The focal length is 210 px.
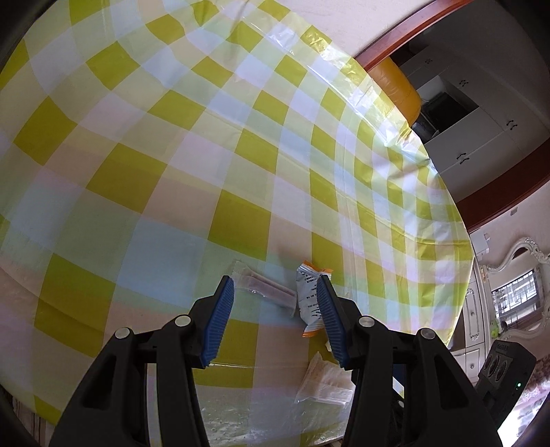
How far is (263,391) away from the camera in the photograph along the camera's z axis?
13.4 centimetres

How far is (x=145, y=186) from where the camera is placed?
14.8 centimetres

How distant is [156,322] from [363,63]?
29.17 inches

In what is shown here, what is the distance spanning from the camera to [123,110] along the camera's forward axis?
0.494 ft

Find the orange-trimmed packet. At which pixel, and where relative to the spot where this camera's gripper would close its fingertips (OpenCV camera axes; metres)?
[309,302], offset (0.028, 0.027, 0.039)

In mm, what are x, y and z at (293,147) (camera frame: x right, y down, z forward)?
(26, -121, 299)

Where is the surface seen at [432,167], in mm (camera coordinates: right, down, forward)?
(474, -186, 493)

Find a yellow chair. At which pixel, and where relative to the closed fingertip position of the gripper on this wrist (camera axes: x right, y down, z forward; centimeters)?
(402, 89), offset (81.3, -93.3, 83.3)

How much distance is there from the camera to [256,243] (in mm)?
192

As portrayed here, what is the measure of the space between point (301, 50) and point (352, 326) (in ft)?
1.499

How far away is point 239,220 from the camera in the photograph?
191mm

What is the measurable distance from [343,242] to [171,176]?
0.734ft

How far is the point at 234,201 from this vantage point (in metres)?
0.197

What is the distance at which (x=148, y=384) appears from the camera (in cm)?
9.2

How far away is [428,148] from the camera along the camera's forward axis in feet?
5.759

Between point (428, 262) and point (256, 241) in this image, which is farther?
point (428, 262)

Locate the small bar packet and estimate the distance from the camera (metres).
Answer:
(265, 289), 0.165 metres

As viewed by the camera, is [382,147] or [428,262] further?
[382,147]

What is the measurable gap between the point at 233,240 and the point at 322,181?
0.188 metres

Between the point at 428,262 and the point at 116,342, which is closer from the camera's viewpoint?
the point at 116,342
